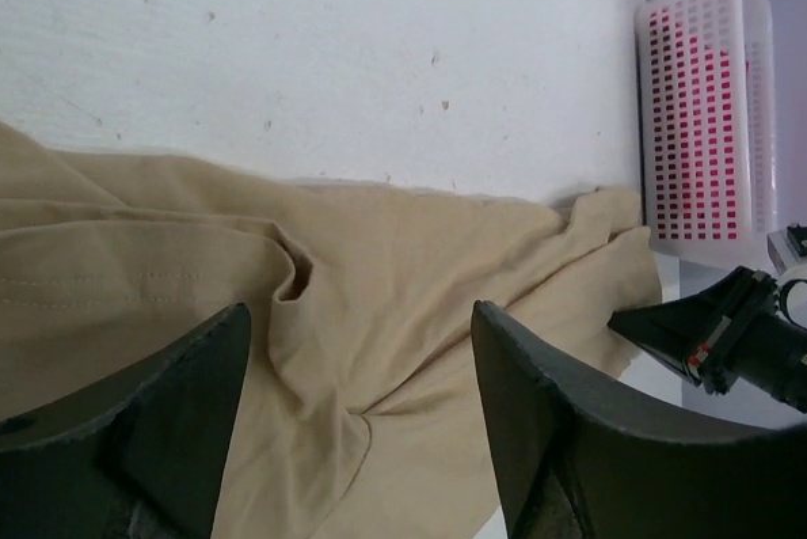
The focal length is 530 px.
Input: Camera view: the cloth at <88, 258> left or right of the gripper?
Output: left
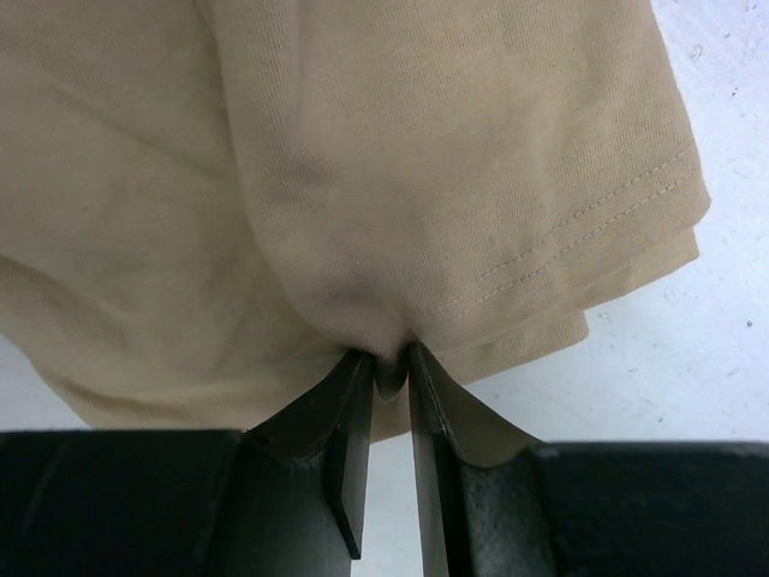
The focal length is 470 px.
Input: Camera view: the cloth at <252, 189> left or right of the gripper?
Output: left
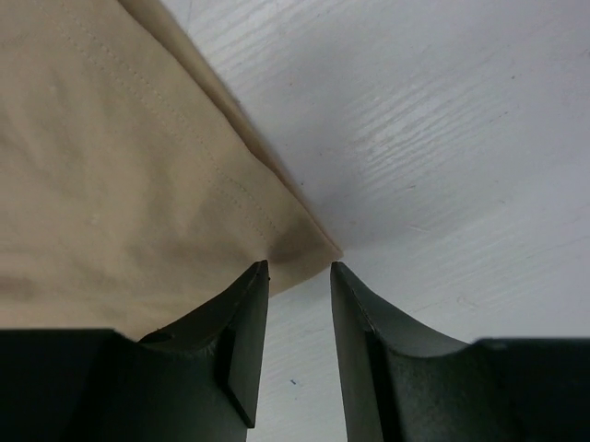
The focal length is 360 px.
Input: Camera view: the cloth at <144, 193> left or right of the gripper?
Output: left
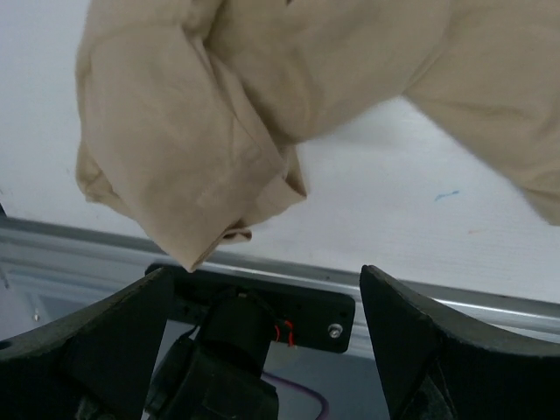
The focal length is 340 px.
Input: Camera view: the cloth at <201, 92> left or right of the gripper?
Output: left
